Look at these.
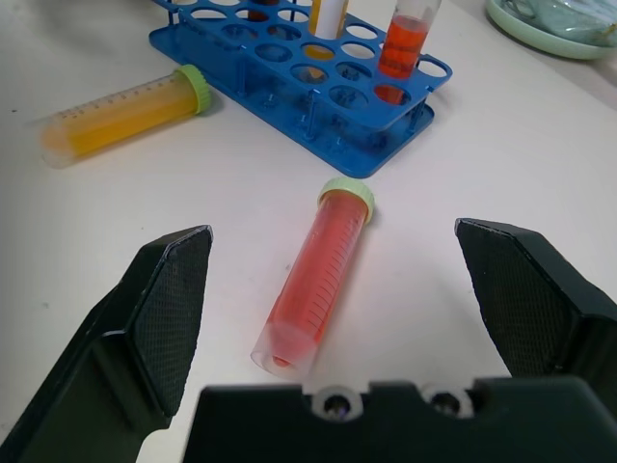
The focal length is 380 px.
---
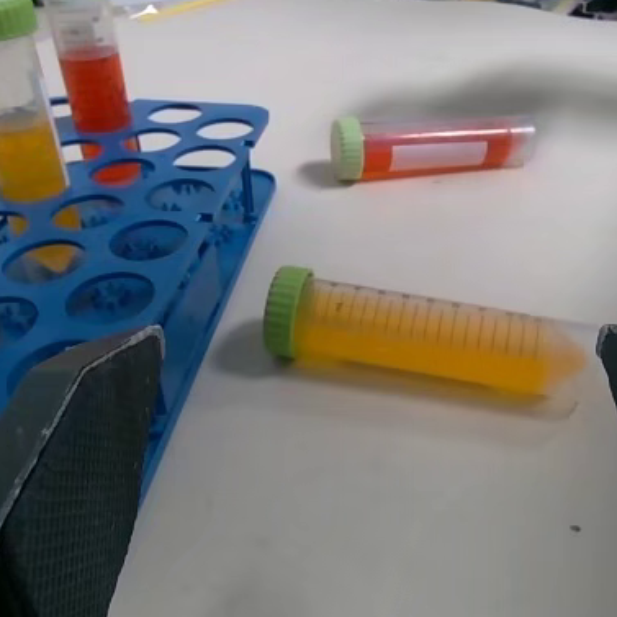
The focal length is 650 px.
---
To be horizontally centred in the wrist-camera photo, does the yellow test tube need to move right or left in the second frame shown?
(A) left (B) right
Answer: (A)
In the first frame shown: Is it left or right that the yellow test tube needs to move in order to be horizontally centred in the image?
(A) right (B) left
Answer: (A)
